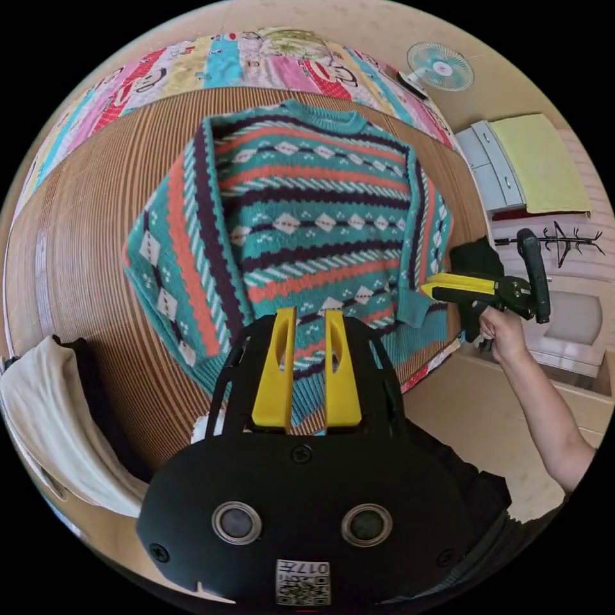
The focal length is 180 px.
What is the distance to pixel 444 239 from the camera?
0.382 m

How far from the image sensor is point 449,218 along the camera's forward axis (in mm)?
367

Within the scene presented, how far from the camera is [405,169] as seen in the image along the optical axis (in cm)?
33.1

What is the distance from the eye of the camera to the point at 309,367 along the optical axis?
30.0 centimetres

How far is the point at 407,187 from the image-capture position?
334 millimetres

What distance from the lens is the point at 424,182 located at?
311 millimetres
